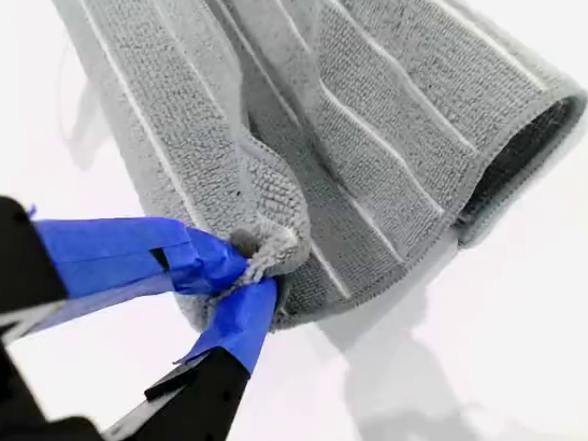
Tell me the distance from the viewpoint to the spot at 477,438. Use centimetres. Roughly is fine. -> 18 centimetres from the camera.
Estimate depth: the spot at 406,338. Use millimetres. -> I'd say 190 millimetres.
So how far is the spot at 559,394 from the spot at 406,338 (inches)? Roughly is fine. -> Approximately 2 inches.
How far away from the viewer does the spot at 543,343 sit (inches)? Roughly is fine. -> The spot at 543,343 sits about 6 inches away.
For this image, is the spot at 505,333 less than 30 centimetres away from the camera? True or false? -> True.
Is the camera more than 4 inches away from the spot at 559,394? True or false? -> True.
